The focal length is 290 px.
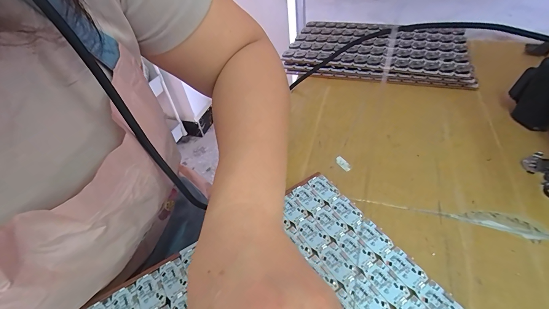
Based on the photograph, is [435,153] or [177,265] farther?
[435,153]

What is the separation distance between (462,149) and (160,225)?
31.8cm

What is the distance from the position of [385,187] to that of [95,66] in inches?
9.50

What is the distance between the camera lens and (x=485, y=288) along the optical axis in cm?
19.5

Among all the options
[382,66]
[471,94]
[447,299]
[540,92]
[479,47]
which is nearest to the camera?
[447,299]

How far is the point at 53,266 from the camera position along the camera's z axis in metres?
0.173

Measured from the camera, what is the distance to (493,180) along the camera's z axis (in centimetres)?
25.9

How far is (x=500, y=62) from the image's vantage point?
46.0cm

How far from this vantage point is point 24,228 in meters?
0.160

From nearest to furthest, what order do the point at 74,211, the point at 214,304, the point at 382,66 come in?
the point at 214,304
the point at 74,211
the point at 382,66

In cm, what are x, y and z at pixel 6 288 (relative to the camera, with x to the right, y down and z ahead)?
(-14.1, 7.1, 15.0)

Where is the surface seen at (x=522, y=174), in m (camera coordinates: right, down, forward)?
(0.226, 0.018, 0.260)

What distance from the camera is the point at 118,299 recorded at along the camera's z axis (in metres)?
0.209

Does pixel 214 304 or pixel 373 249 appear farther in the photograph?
pixel 373 249

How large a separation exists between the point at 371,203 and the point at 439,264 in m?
0.068

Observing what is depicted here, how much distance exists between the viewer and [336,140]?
0.319m

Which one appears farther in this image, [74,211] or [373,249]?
[373,249]

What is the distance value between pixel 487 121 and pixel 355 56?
0.188 m

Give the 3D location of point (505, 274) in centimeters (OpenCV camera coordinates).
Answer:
(16.3, 8.5, 20.1)

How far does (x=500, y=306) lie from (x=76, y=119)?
30.4 centimetres

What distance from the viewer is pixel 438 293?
0.624 feet

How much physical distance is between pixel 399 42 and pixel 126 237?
1.467 feet

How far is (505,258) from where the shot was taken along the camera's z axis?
208 mm
